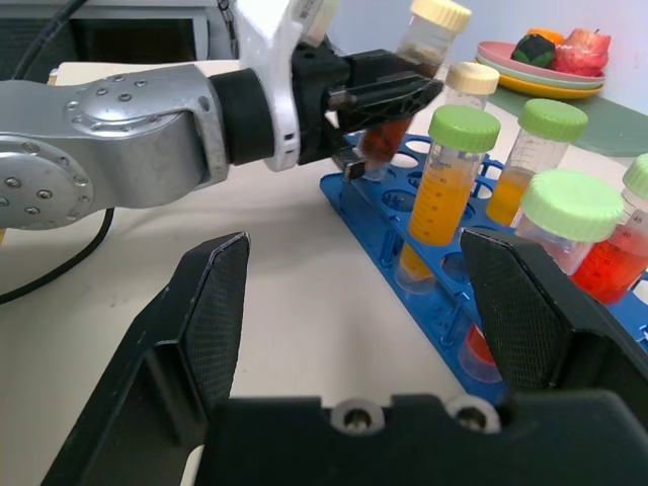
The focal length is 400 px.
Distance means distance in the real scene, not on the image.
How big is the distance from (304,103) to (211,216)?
0.14 metres

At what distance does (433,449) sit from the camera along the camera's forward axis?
46mm

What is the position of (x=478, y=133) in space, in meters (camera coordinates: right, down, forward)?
(0.074, -0.051, 0.188)

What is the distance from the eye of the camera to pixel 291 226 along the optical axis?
30.4cm

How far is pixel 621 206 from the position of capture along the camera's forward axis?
0.14 metres

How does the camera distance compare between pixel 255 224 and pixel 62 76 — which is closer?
pixel 255 224

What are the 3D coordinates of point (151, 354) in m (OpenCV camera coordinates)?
(-0.025, 0.017, 0.061)

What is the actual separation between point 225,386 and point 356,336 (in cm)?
15.8

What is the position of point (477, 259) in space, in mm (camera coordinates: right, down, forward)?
(38, 4, 96)

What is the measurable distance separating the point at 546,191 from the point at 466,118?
0.213ft

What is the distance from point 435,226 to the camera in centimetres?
22.3

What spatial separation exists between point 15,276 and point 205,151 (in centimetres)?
15.2

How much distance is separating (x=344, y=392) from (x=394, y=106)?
0.15 m

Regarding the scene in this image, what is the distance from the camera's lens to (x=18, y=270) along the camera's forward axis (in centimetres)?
24.9

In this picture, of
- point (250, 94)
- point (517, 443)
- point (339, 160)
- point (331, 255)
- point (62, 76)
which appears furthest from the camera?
point (62, 76)

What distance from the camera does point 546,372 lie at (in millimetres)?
68

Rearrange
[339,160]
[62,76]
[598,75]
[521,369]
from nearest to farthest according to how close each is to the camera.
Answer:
[521,369], [339,160], [62,76], [598,75]

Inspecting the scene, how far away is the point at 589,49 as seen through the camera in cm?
57.7

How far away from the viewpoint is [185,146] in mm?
190

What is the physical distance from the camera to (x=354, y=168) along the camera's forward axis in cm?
23.5

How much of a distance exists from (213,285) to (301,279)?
0.607 ft

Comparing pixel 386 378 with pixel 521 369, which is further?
pixel 386 378

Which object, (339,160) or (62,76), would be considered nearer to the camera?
(339,160)
